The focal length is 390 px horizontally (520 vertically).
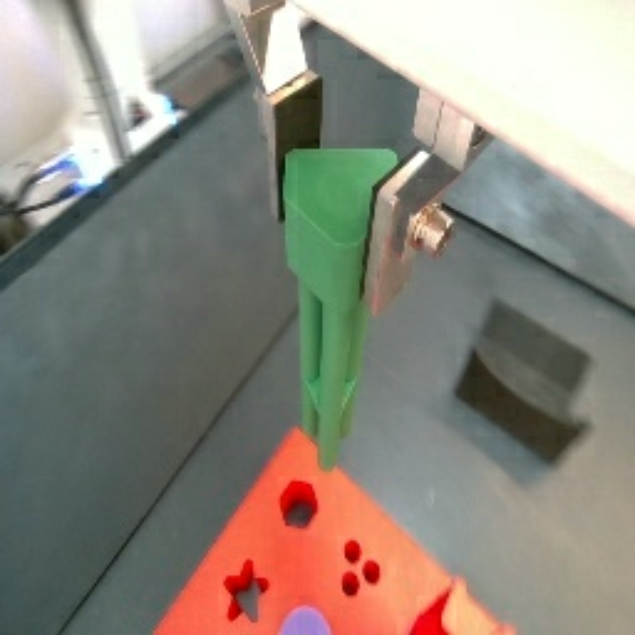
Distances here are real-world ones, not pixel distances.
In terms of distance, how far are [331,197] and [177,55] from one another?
2.982 feet

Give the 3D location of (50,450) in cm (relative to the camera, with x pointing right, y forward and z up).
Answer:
(-23.6, 35.0, -8.9)

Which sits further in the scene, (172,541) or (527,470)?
(527,470)

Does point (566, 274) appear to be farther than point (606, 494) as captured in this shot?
Yes

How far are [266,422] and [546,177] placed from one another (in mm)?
468

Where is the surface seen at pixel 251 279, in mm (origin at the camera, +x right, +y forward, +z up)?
(-72, 480, 38)

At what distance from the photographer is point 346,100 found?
57.6cm

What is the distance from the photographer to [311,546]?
34.1cm

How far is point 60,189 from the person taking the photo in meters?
0.59

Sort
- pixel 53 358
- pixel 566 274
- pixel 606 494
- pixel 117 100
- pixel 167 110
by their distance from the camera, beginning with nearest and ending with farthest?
pixel 53 358
pixel 606 494
pixel 117 100
pixel 566 274
pixel 167 110

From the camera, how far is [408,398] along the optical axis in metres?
0.46

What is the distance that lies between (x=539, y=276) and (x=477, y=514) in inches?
11.49

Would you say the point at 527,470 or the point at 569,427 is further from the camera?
the point at 527,470

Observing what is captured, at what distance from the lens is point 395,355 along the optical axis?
492mm

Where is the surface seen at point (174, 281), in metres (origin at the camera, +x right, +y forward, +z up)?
(-0.147, 0.422, 0.032)

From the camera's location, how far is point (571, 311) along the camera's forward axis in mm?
520

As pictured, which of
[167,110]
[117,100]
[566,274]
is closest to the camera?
[117,100]

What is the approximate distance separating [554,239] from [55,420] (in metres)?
0.63

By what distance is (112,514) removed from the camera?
382mm

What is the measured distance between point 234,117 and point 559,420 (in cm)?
43.7

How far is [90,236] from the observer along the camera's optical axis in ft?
1.22

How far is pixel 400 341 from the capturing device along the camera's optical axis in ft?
1.65

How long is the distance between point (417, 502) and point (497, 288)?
26.6cm
